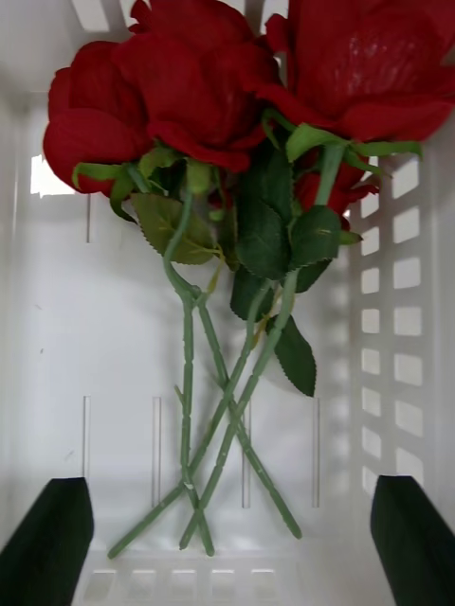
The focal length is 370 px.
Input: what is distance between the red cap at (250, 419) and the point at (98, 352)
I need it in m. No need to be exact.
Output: red cap not visible
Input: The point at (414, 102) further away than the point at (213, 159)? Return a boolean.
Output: false
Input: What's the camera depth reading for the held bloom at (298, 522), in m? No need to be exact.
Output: can't see any held bloom
